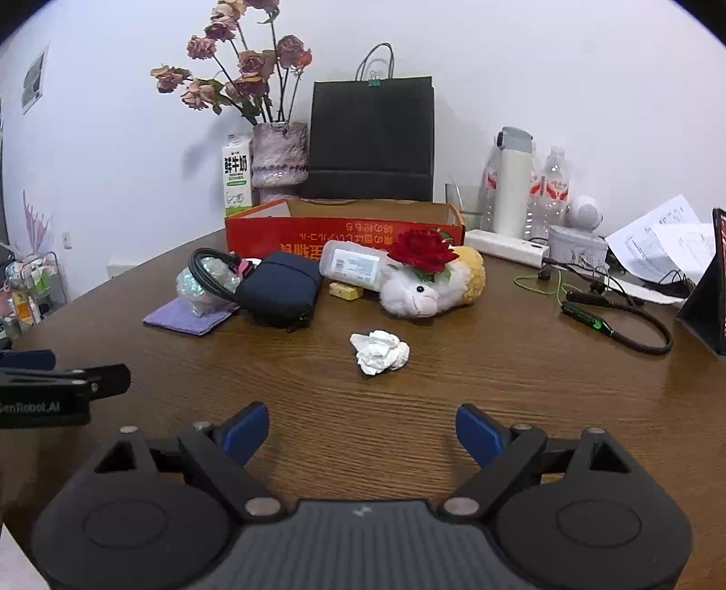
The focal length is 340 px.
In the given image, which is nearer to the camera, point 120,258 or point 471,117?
point 471,117

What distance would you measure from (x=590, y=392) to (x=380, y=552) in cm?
24.4

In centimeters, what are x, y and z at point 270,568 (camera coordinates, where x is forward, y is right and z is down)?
(4.0, -1.4, 3.6)

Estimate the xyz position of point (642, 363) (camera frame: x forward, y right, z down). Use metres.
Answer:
(0.247, 0.273, 0.036)

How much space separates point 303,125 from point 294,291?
20.82 inches

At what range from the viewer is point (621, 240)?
0.563 meters

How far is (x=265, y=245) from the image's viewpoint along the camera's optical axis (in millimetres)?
445

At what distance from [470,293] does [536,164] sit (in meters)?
0.499

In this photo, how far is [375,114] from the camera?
56.4cm

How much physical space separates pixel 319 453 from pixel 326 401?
0.044 meters

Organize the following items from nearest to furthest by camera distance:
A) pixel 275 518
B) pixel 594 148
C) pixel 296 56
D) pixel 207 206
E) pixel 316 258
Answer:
pixel 275 518
pixel 316 258
pixel 296 56
pixel 594 148
pixel 207 206

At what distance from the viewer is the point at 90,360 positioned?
243 mm

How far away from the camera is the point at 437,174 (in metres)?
0.682

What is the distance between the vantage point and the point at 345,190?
645mm

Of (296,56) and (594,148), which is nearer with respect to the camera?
(296,56)

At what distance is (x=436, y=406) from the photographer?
21.1 cm

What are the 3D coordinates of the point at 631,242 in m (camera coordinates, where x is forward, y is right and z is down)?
(0.551, 0.586, -0.186)

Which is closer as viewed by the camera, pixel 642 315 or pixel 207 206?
pixel 642 315

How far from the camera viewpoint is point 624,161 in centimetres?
52.5

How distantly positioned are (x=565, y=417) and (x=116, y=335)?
413 mm

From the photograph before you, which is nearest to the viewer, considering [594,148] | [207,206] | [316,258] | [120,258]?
[316,258]

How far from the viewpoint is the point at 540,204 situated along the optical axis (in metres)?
0.613

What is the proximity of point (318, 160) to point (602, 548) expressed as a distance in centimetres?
71.5
